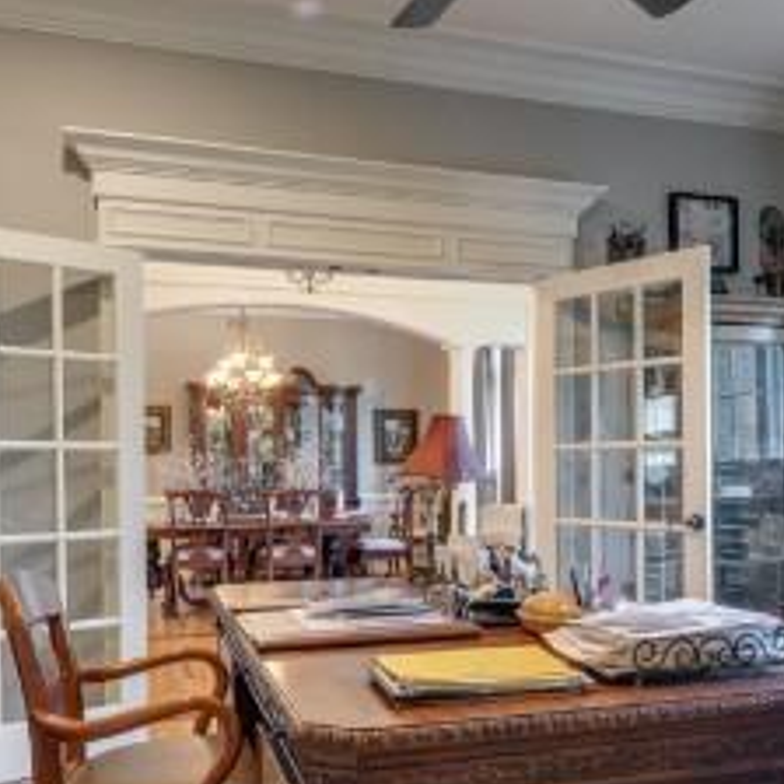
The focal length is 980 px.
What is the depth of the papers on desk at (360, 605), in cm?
208.5
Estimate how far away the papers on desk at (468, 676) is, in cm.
142.7
